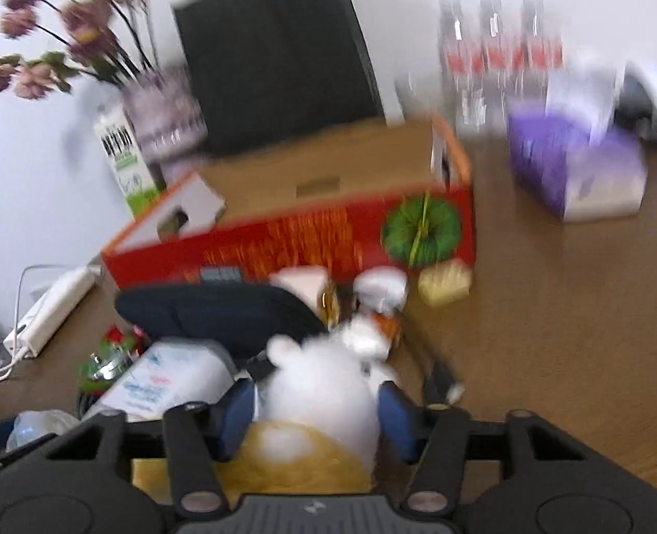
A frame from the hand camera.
Of the surface at (68, 445) and the surface at (334, 218), the one in front from the camera's view is the surface at (68, 445).
Of the surface at (414, 387) and the surface at (120, 211), the one in front from the camera's view is the surface at (414, 387).
Of the surface at (597, 89) and the surface at (445, 380), the one in front from the camera's view is the surface at (445, 380).
The distance of the surface at (597, 89) from the surface at (445, 380) is about 29 centimetres.
The photo places the surface at (160, 180) at a depth of 63 centimetres.
